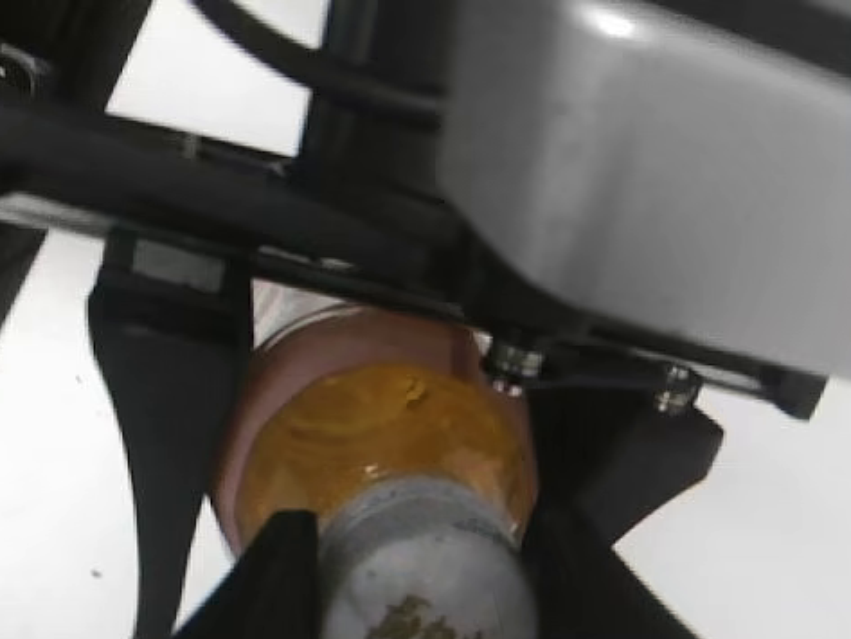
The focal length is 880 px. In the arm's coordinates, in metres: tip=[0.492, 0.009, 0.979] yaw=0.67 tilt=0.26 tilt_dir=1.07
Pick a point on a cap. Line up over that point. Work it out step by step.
Cap: pixel (427, 621)
Spot straight below the gripper: (431, 584)
Error right in the picture ≈ -0.005 m
Error up in the picture ≈ 0.004 m
Picture right, in the arm's axes = (cos(yaw), sin(yaw)) = (cos(0.67), sin(0.67)) = (0.784, 0.621)
Picture up, in the arm's axes = (-sin(yaw), cos(yaw)) = (-0.621, 0.784)
Move = error right * picture right + error up * picture up = -0.005 * (0.784, 0.621) + 0.004 * (-0.621, 0.784) = (-0.006, 0.000) m
Goal = tip + move = (0.492, 0.009) + (-0.006, 0.000) = (0.486, 0.009) m
Length of the move = sqrt((-0.006)^2 + 0.000^2) = 0.006 m
Lined up to begin with (within 0.02 m)? 0.006 < 0.02, so yes
